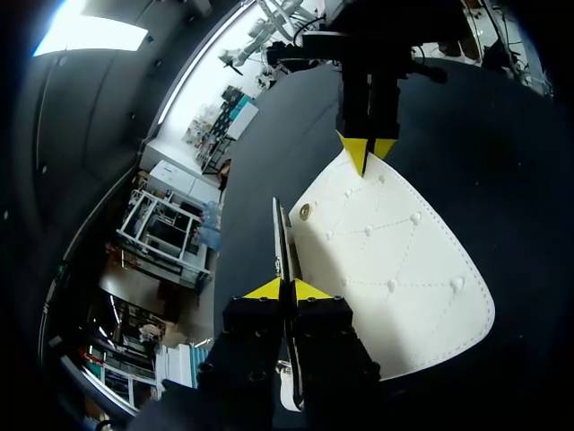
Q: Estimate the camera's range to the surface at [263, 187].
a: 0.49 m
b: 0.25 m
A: a
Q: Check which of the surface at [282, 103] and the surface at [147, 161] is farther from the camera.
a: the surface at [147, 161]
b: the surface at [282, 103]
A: a
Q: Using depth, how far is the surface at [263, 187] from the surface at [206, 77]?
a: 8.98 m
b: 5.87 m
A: b
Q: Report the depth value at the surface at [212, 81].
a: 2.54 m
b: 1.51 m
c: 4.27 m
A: c
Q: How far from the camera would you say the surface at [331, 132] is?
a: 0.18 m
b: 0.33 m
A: b
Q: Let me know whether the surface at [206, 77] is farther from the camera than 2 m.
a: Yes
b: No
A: a
